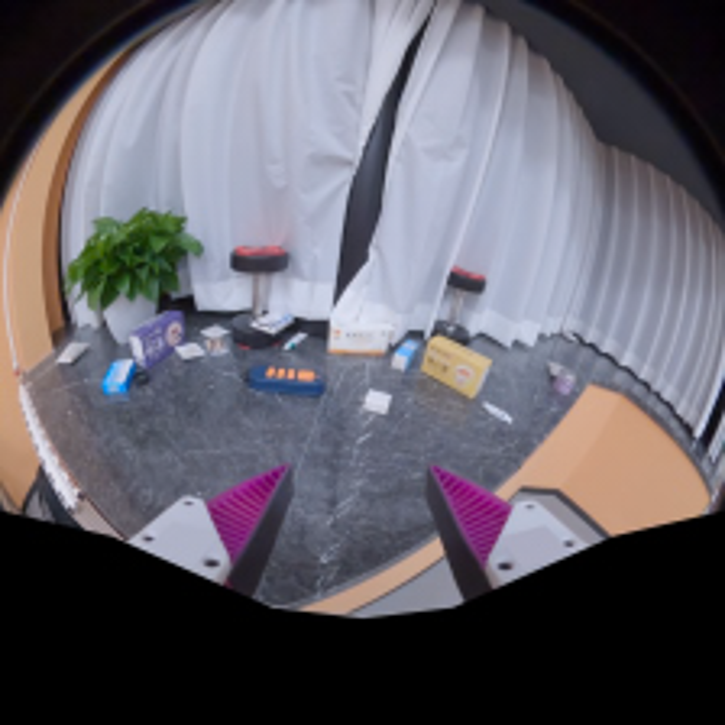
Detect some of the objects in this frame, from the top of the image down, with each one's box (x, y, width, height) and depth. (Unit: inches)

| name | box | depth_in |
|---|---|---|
| black red stool | [230, 246, 58, 104] | 25.3 |
| black red stool | [434, 265, 51, 81] | 33.4 |
| purple box | [129, 311, 55, 58] | 22.7 |
| white orange box | [327, 324, 65, 32] | 31.3 |
| yellow box | [421, 337, 71, 61] | 28.7 |
| blue box | [392, 340, 29, 32] | 31.0 |
| dark blue case | [246, 366, 78, 32] | 23.4 |

